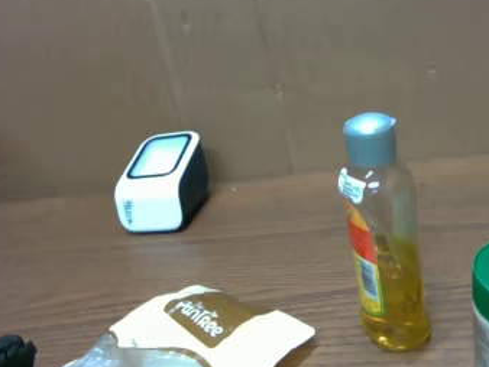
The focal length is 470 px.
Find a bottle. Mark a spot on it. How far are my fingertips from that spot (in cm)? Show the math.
Where the fingertips would meet: pixel (279, 362), depth ≈ 9.5 cm
Bottle: pixel (376, 179), depth ≈ 28.6 cm
Forward = object depth - fingertip depth = 28.6 - 9.5 = 19.1 cm
Right of the fingertips ≈ 5.8 cm
Down from the fingertips ≈ -4.1 cm
Distance = √(forward² + right² + down²) = √(19.1² + 5.8² + (-4.1)²) = 20.4 cm
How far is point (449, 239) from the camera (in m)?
0.440
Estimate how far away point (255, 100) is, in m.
0.628
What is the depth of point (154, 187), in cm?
55.7
